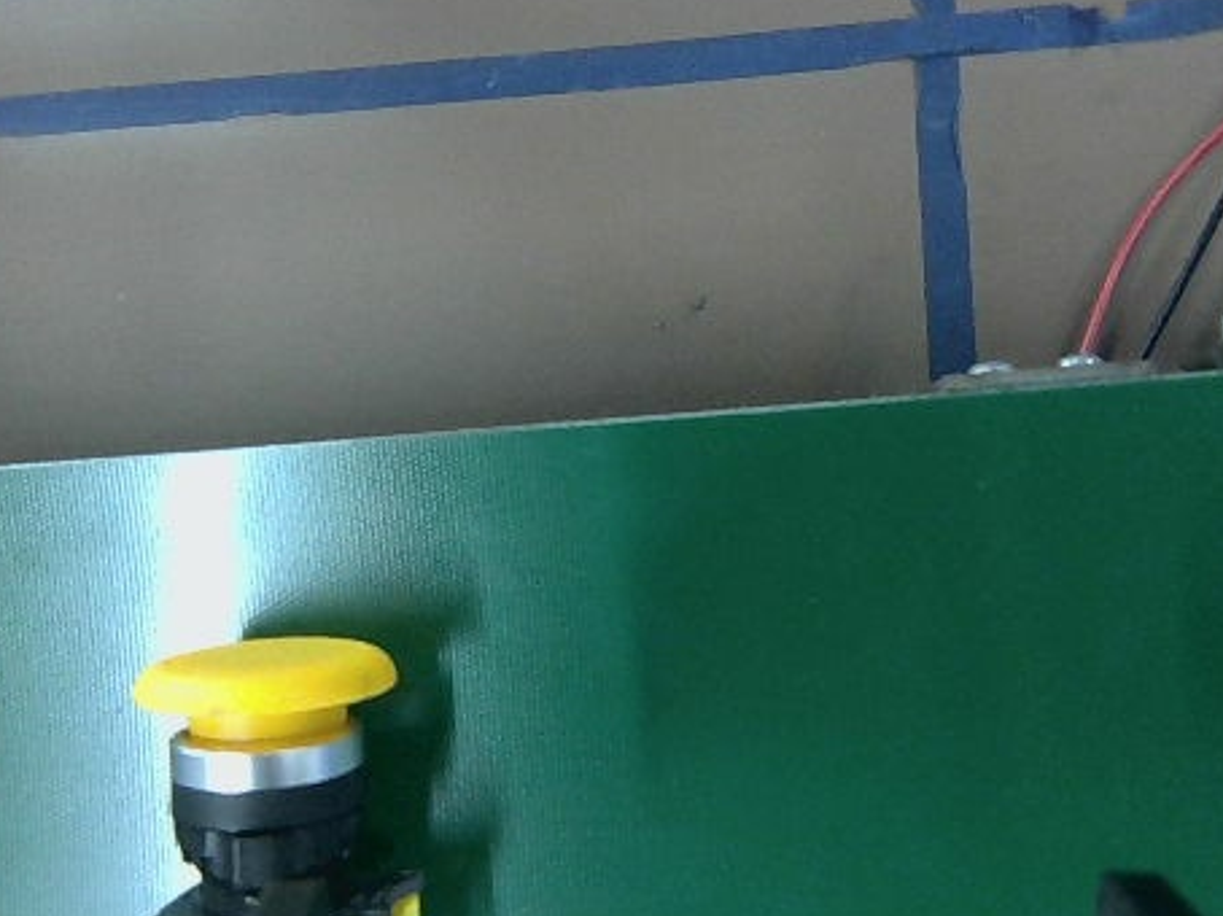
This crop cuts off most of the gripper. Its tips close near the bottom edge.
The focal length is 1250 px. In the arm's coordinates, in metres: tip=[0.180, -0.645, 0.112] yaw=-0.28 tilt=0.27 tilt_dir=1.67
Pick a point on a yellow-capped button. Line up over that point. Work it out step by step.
Yellow-capped button: pixel (251, 696)
Where the gripper would land: (717, 844)
Gap right in the image: about -0.071 m
Gap up in the image: about 0.026 m
Image right, in the arm's axes = (cos(yaw), sin(yaw)) = (cos(-0.28), sin(-0.28)) = (0.961, -0.276)
Image up, in the arm's axes = (-sin(yaw), cos(yaw)) = (0.276, 0.961)
Move = gap right * image right + gap up * image up = -0.071 * (0.961, -0.276) + 0.026 * (0.276, 0.961) = (-0.061, 0.045) m
Goal = tip + move = (0.180, -0.645) + (-0.061, 0.045) = (0.119, -0.600) m
Length of the move = sqrt((-0.061)^2 + 0.045^2) = 0.076 m
Already lined up (within 0.02 m)? 0.076 >= 0.02, so no
